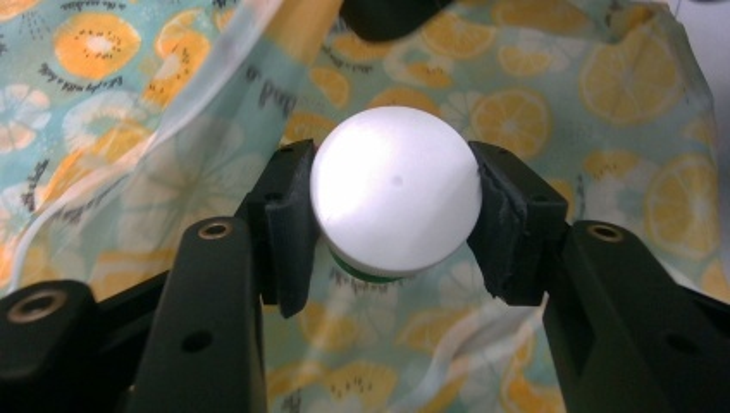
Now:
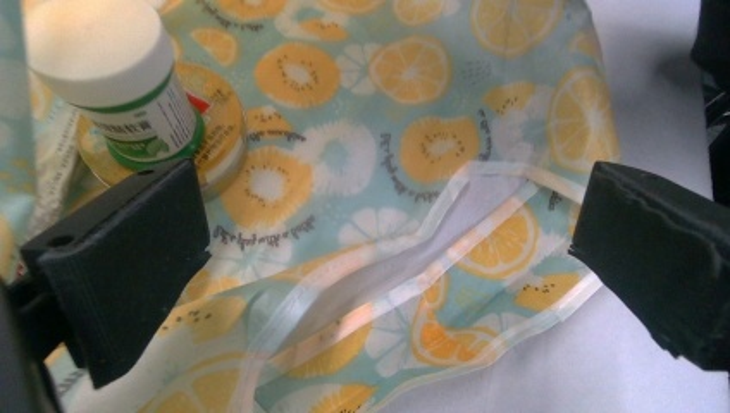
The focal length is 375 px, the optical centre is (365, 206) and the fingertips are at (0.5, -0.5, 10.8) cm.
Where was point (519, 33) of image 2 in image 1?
[629, 105]
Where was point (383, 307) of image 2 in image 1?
[477, 360]
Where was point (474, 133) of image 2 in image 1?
[569, 196]
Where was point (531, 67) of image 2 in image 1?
[636, 141]
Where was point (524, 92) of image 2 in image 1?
[625, 162]
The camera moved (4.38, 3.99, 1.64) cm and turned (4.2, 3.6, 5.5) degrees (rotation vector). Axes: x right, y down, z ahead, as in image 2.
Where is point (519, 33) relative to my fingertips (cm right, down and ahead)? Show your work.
Same point in image 1: (629, 105)
Lens distortion: small
Without the rotation = (629, 105) rotated by (-4.2, -3.6, -5.5) degrees = (582, 115)
Disparity in y = 115 − 33 = 82 px
Pixels from centre = 115 − 206 = -91 px
Depth = (focal length × move down − pixels from centre × move ahead) ÷ disparity = (375 × 3.99 − (-91) × 1.64) ÷ 82 = (1496.25 − (-149.24)) ÷ 82 = 1645.49 ÷ 82 = 20.1 cm
Right of the camera = (x − centre x) × depth ÷ focal length = (519 − 365) × 20.1 ÷ 375 = 8.3 cm
Down from the camera = (y − centre y) × depth ÷ focal length = (33 − 206) × 20.1 ÷ 375 = -9.3 cm
From the fingertips = (right, down, depth) − fingertips = (8.3, -9.3, 20.1) − (0.5, -0.5, 10.8) = (7.8, -8.8, 9.3) cm
Between the fingers? no
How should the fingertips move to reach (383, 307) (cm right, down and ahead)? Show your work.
Same point in image 1: (477, 360)
Lens distortion: small
Without the rotation = (477, 360) rotated by (-4.2, -3.6, -5.5) degrees = (471, 379)
Disparity in x = 471 − 383 = 88 px
Pixels from centre = 471 − 365 = 106 px
Depth = (focal length × move right − pixels from centre × move ahead) ÷ disparity = (375 × 4.38 − 106 × 1.64) ÷ 88 = (1642.5 − 173.84) ÷ 88 = 1468.66 ÷ 88 = 16.7 cm
Right of the camera = (x − centre x) × depth ÷ focal length = (383 − 365) × 16.7 ÷ 375 = 0.8 cm
Down from the camera = (y − centre y) × depth ÷ focal length = (307 − 206) × 16.7 ÷ 375 = 4.5 cm
From the fingertips = (right, down, depth) − fingertips = (0.8, 4.5, 16.7) − (0.5, -0.5, 10.8) = (0.3, 5.0, 5.9) cm
Between the fingers? no
